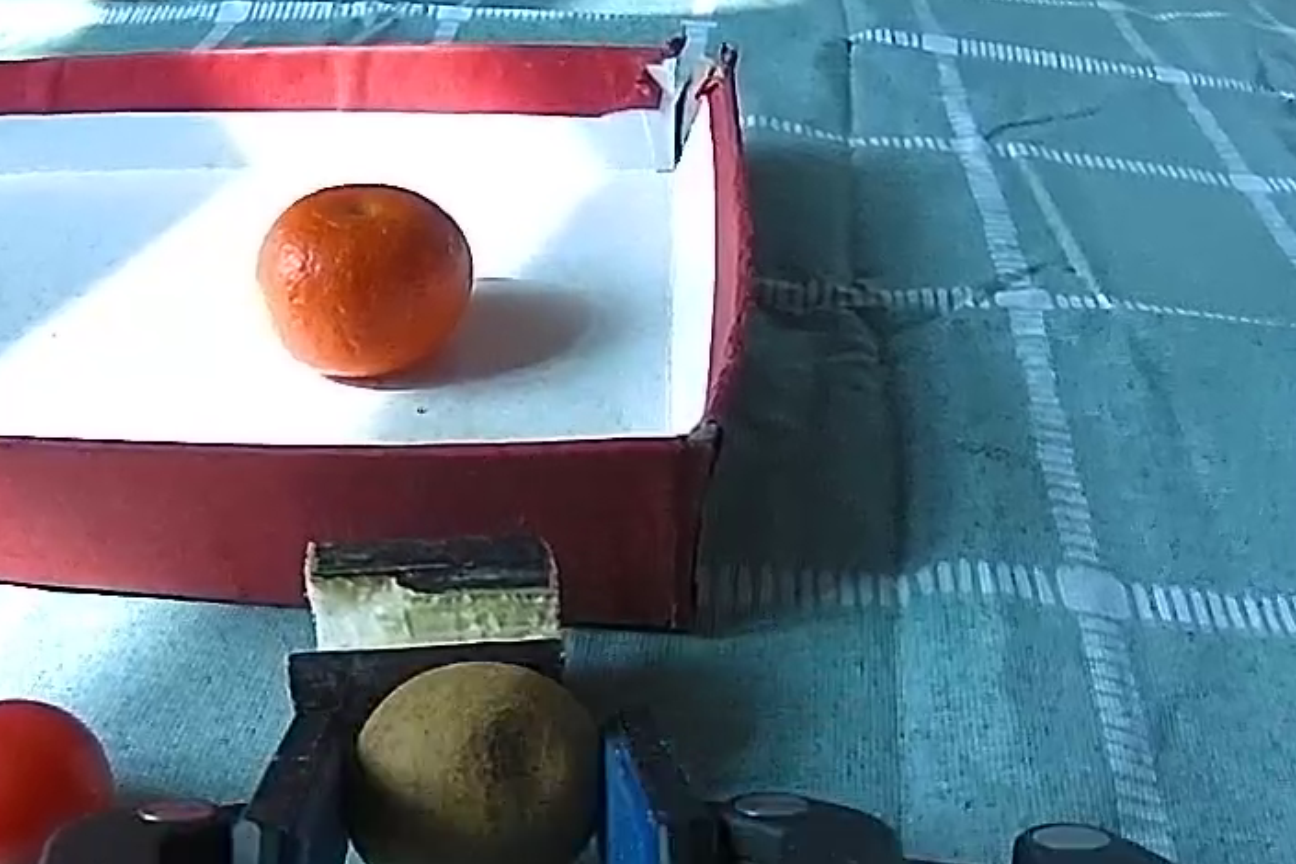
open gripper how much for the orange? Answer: I'd estimate 1.7 inches.
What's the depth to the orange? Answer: It's roughly 10.5 inches from the lens.
